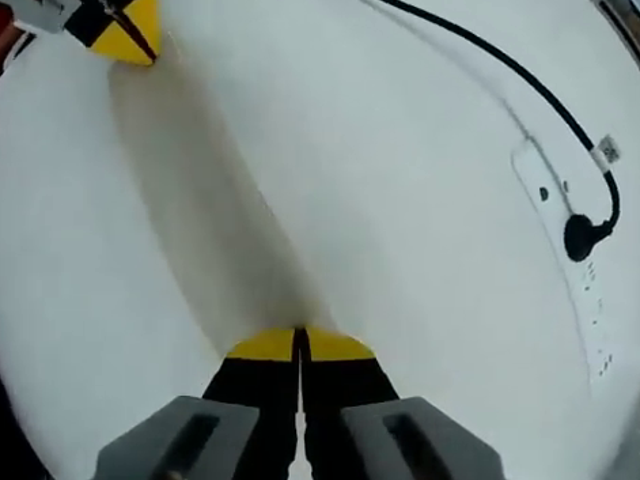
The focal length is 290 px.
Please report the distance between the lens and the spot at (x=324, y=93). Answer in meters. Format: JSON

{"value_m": 0.165}

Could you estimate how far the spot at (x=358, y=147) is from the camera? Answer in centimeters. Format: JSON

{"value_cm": 16.3}

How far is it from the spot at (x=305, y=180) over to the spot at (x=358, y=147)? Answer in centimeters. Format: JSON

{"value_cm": 3.8}

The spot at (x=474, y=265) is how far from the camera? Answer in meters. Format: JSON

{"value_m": 0.162}

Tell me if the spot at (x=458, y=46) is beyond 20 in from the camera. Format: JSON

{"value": false}

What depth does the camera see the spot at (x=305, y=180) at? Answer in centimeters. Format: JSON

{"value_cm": 16.0}

